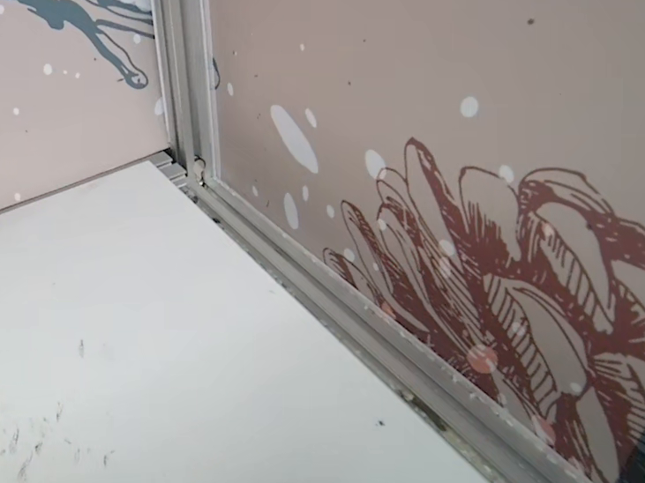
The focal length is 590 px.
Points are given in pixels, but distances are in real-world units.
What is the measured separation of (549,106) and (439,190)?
8.3cm

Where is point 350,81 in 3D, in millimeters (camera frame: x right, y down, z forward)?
(13, -96, 419)

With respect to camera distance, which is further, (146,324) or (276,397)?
(146,324)

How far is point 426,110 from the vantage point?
0.379 m

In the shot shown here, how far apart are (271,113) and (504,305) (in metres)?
0.230

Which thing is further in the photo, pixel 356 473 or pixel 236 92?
pixel 236 92

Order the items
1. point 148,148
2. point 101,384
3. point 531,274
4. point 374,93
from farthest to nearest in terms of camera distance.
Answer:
point 148,148
point 374,93
point 531,274
point 101,384

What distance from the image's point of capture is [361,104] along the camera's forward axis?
42.0 cm

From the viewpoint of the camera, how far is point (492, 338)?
15.63 inches

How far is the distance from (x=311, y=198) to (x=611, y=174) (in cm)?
22.8

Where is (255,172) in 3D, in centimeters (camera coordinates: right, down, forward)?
(-6.5, -5.9, 56.1)

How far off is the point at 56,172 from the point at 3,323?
22.4 centimetres

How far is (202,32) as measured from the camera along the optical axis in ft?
1.769

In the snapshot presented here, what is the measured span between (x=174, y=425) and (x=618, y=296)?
22.1 cm

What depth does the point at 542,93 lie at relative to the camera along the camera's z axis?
0.323 metres

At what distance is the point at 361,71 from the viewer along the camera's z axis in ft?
1.345

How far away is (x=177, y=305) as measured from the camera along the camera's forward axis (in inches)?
15.31

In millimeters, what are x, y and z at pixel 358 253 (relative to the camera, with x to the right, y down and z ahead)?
(22, 9, 475)

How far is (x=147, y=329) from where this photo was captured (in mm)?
371

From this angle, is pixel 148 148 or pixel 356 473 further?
pixel 148 148

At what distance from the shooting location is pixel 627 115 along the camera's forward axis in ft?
0.976

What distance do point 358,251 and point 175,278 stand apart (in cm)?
14.1

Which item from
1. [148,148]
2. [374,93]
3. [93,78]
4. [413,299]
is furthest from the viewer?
[148,148]
